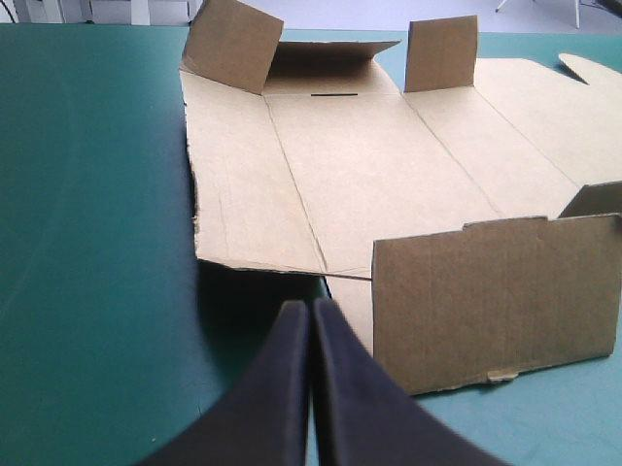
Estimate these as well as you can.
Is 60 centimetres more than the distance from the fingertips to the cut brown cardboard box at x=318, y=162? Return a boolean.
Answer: True
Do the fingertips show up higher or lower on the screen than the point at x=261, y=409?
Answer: Higher
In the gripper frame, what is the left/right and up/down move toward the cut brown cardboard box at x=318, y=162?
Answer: 1.3 centimetres right and 5.3 centimetres down
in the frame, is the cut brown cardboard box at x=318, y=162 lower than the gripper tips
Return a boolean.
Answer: False
